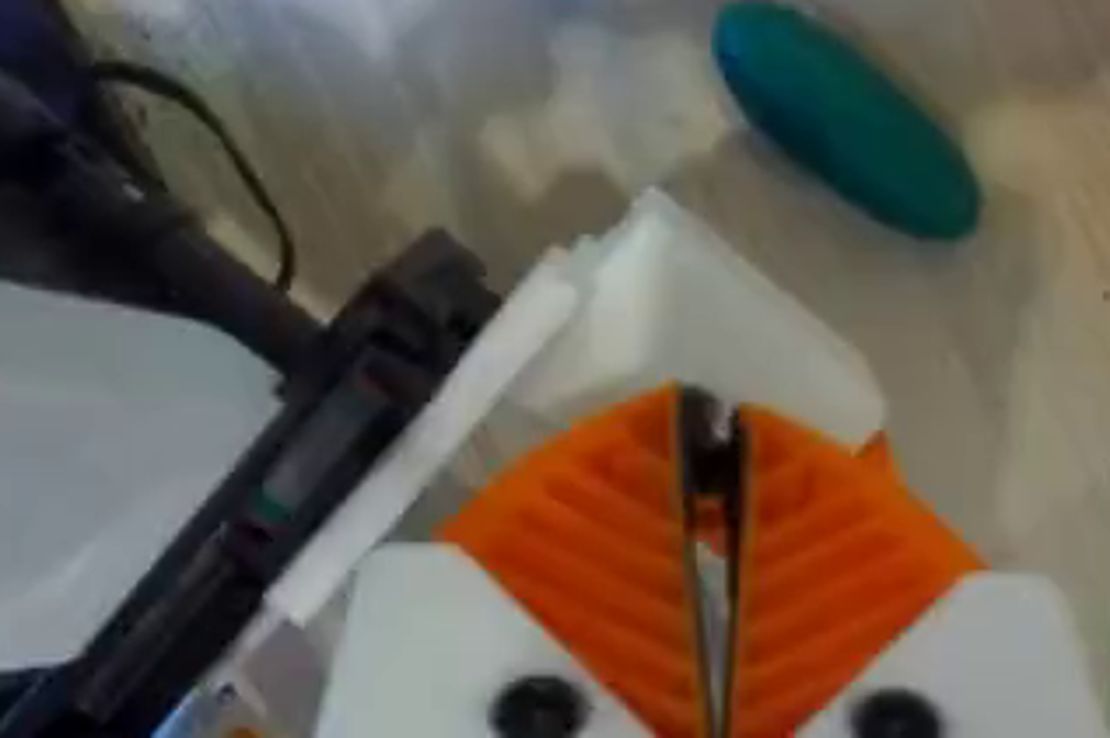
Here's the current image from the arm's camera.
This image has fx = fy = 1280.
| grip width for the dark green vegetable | 34 mm |
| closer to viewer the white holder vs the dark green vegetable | the white holder |
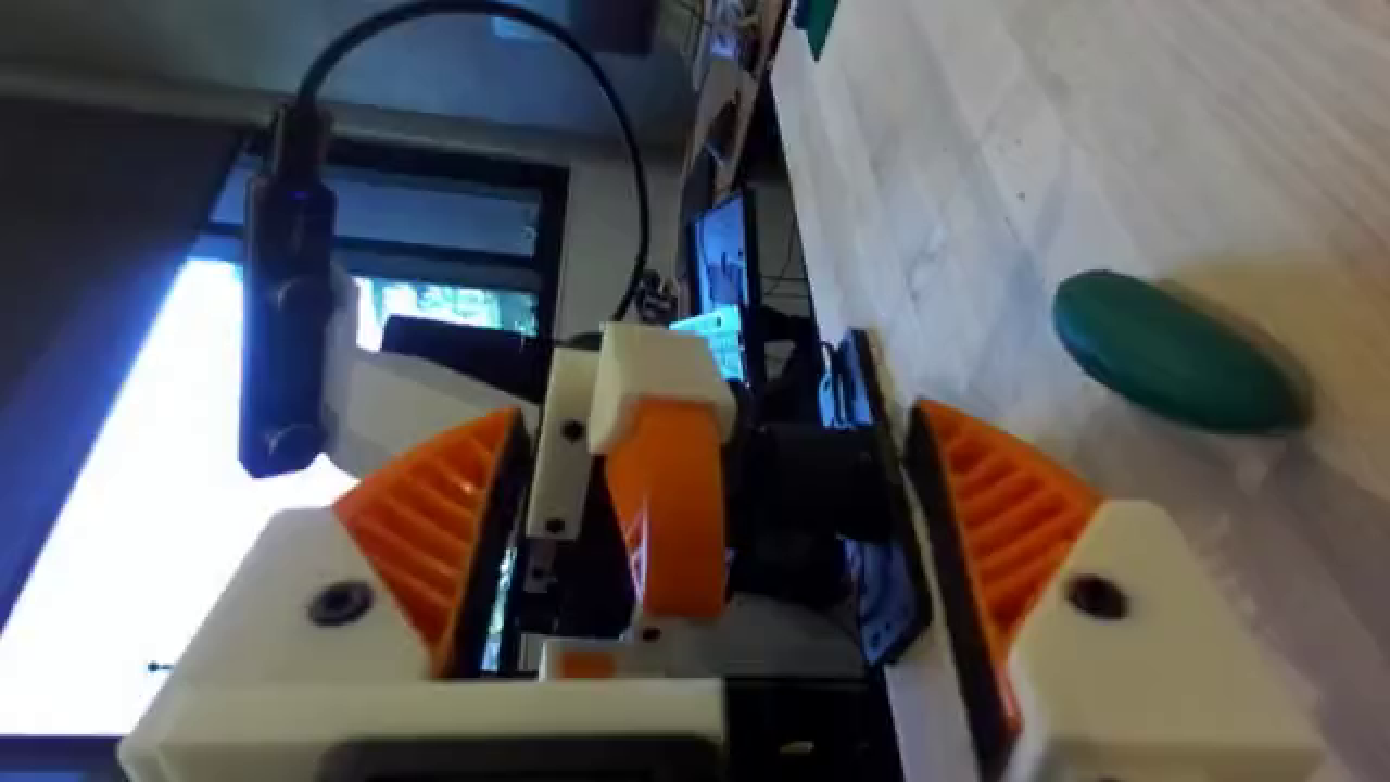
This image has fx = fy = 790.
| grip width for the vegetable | 30 mm |
